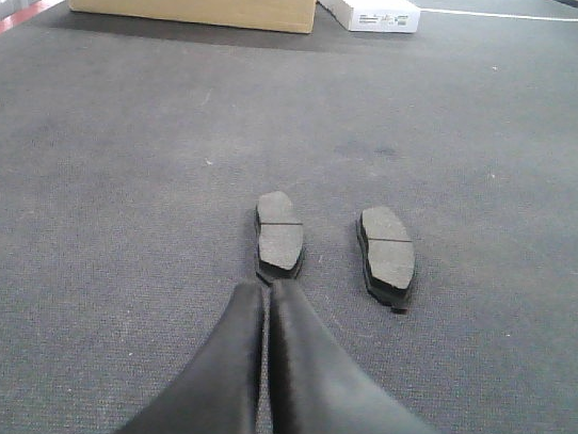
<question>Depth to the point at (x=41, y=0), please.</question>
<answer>41.1in</answer>
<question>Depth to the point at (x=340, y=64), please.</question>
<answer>31.9in</answer>
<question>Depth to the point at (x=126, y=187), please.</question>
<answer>17.4in</answer>
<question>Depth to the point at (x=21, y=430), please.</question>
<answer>10.1in</answer>
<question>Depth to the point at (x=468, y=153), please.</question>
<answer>22.3in</answer>
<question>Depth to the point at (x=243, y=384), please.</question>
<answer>3.3in</answer>
